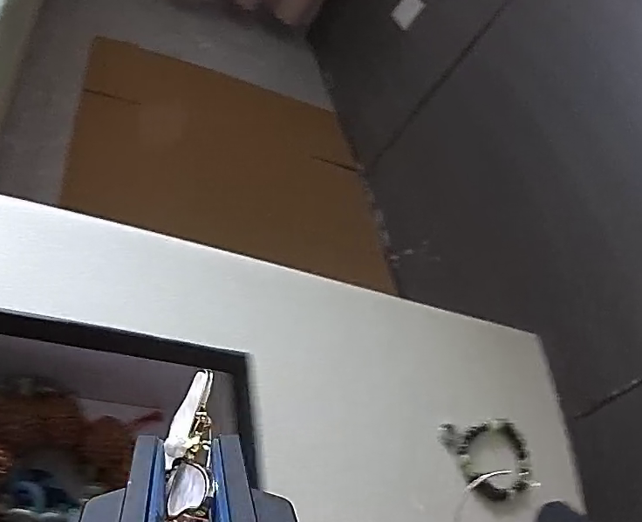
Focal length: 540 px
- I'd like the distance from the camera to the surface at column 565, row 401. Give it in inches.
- 28.8 inches.
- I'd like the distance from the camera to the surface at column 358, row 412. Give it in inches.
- 11.1 inches.
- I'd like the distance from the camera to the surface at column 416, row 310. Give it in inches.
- 14.2 inches.
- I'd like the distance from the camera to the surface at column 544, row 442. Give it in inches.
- 14.4 inches.
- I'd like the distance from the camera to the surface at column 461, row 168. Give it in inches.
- 40.3 inches.
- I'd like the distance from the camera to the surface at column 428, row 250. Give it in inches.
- 41.7 inches.
